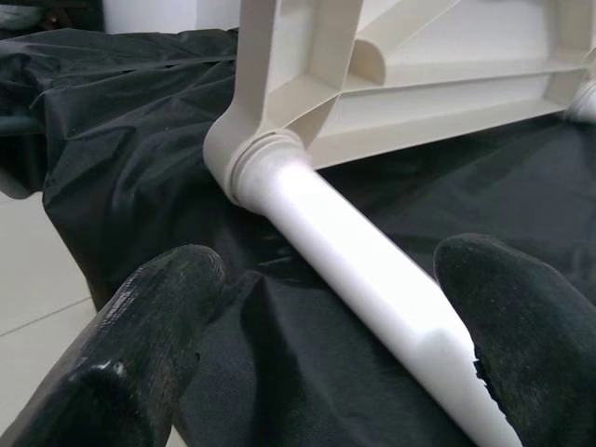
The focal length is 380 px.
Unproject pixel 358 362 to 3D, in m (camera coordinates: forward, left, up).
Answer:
(0.168, -0.027, -0.064)

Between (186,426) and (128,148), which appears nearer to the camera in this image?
(186,426)

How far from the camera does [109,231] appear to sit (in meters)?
0.24

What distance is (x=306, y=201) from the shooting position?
0.648 ft

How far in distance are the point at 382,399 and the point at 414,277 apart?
5.5 cm

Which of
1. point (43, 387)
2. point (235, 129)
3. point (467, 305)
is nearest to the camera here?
point (43, 387)

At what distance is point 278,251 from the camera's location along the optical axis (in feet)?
0.73

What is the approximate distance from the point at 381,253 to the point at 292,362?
6.5 cm

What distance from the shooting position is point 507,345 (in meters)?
0.07

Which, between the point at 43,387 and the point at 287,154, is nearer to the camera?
the point at 43,387

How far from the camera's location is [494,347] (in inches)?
3.01

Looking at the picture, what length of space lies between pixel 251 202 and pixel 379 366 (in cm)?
10.7

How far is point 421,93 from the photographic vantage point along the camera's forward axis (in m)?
0.27

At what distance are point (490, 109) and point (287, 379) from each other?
303 mm

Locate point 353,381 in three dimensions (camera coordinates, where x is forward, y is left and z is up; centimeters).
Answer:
(16.1, -2.4, -7.0)

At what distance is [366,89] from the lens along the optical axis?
0.748 feet

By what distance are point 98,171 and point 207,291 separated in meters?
0.22

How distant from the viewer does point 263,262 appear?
0.703 feet

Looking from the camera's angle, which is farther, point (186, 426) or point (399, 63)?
point (399, 63)

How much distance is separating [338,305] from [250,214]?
0.287ft

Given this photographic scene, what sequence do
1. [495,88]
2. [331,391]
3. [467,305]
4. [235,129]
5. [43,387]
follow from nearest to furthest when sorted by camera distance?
[43,387], [467,305], [331,391], [235,129], [495,88]

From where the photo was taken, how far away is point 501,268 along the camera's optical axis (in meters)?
0.08

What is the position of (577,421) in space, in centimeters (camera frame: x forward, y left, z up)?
(5.7, -4.3, -3.1)
